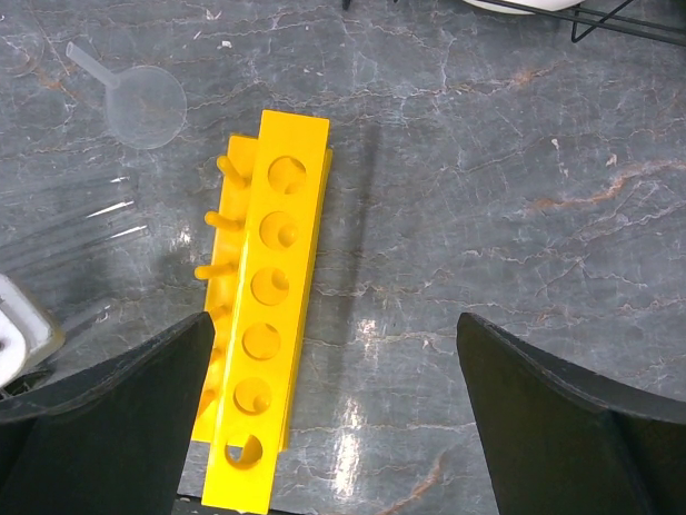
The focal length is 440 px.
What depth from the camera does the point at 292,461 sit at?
337mm

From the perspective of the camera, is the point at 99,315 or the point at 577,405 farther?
the point at 99,315

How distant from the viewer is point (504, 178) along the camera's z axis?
0.341 m

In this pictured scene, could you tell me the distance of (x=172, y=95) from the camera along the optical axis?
332 millimetres

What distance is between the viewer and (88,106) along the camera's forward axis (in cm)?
32.9

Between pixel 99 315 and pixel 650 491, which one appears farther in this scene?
pixel 99 315

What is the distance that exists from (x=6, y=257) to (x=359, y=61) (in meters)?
0.311

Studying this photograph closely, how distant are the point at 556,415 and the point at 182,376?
9.4cm

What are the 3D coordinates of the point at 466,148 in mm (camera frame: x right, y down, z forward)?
(96, -85, 340)

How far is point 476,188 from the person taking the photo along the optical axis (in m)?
0.340

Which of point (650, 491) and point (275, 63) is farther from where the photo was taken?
point (275, 63)

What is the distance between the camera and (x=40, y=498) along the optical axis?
6.4 centimetres

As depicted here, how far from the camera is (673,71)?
345mm

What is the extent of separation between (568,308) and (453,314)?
9.3cm

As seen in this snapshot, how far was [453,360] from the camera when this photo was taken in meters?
0.341

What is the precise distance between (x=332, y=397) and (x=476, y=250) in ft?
0.526

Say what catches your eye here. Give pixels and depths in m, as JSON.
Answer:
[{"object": "funnel", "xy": [141, 105], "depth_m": 0.331}, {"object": "yellow rack", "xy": [280, 316], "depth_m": 0.246}]

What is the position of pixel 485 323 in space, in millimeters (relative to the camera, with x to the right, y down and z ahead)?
(42, 19, 128)
